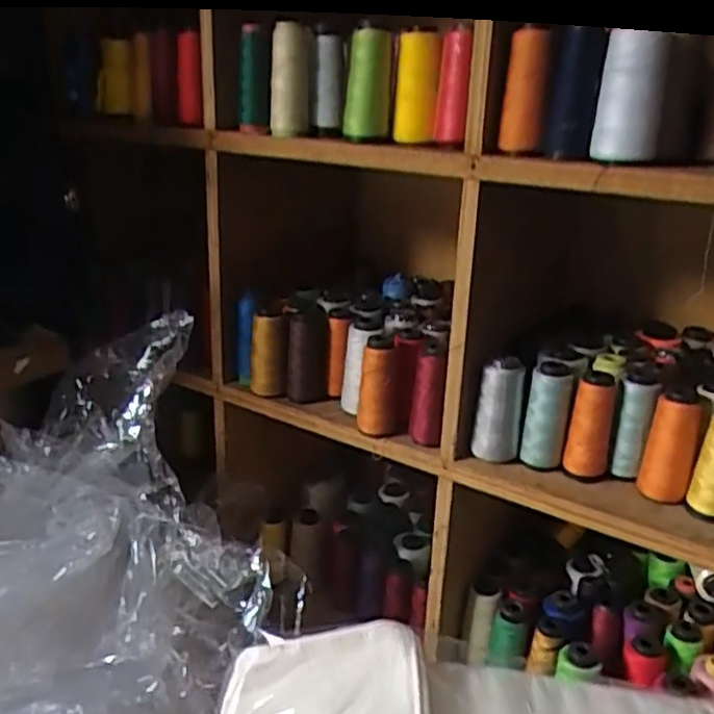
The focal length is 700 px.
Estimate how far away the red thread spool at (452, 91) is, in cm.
66.6
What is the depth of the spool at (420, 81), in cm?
69.4
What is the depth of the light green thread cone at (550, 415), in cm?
74.1
